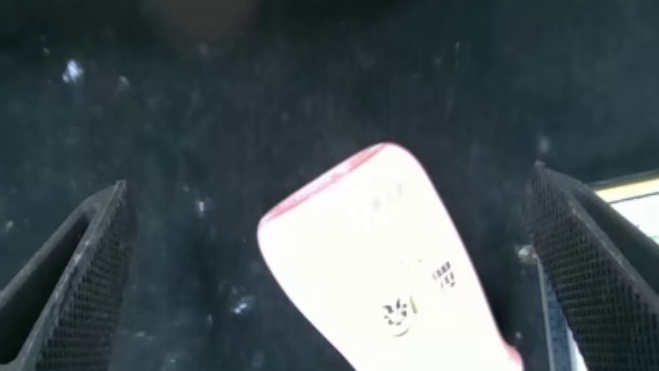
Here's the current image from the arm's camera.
* **camera-to-point at (330, 59) distance:** 173 millimeters.
* **range to the table at pixel (182, 130):** 163 millimeters.
* **Euclidean the point at (71, 63)–the table at pixel (182, 130):** 38 millimeters.
* **the point at (115, 176) camera distance:** 158 millimeters.
* **range to the pink tube at pixel (404, 311):** 153 millimeters.
